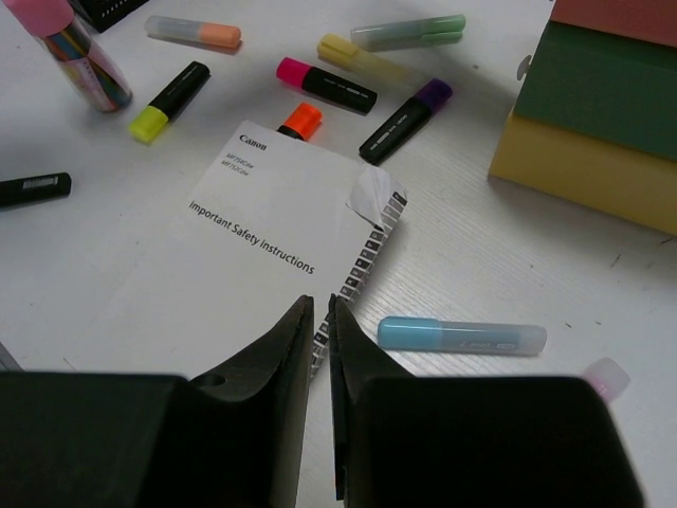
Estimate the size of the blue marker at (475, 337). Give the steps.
Actual size: about 11.8 cm
Edges: (377, 331), (545, 342)
Size in the image = sqrt((545 - 377)^2 + (342 - 331)^2) = 168 px
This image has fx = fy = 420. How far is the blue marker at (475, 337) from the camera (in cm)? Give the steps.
Depth = focal length * actual size / size in the image = 420 * 11.8 / 168 = 29.5 cm
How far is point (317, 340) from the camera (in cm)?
29.6
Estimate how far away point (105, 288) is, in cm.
35.4
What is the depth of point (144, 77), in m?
0.451
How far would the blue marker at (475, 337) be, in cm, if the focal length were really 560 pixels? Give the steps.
Depth = focal length * actual size / size in the image = 560 * 11.8 / 168 = 39.3 cm
